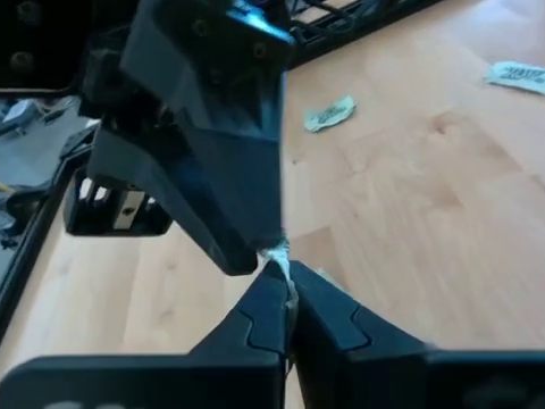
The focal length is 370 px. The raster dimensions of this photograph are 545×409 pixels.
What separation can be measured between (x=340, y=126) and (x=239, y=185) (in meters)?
0.290

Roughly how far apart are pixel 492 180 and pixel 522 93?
9.9 centimetres

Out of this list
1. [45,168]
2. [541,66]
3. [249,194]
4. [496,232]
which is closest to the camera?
[249,194]

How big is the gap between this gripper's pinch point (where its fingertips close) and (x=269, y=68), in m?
0.077

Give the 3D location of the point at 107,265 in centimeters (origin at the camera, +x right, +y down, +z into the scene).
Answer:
(-17.2, 6.3, 36.9)

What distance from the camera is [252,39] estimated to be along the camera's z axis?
12.8 cm

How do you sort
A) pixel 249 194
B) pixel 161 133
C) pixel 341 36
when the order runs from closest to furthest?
1. pixel 249 194
2. pixel 161 133
3. pixel 341 36

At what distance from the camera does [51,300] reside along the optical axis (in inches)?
14.39

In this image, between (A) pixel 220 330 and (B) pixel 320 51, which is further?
(B) pixel 320 51

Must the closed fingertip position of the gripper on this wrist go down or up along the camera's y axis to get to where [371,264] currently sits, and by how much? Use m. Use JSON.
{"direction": "down", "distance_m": 0.021}

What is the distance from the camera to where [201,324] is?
27.8 centimetres

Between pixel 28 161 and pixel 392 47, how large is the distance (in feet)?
11.400

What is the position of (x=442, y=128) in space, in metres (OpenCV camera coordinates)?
(0.144, -0.064, 0.322)

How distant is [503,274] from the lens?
22.4 centimetres

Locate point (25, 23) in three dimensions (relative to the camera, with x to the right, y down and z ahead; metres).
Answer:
(-0.086, -0.063, 0.122)

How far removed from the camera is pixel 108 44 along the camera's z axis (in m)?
0.138

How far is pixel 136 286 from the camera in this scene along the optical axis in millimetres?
332

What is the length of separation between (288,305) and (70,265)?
0.389 m

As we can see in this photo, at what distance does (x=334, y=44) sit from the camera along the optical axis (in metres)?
0.485

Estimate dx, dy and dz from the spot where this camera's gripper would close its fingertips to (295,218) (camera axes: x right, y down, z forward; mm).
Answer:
(17, -8, 206)

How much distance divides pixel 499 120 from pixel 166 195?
0.288 meters

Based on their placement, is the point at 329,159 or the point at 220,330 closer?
the point at 220,330

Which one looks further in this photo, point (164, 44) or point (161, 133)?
point (161, 133)

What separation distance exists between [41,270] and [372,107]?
411 millimetres

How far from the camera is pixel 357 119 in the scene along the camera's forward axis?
0.375 meters

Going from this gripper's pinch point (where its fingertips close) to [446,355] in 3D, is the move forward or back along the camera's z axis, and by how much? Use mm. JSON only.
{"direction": "back", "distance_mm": 74}

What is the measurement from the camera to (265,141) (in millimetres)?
120
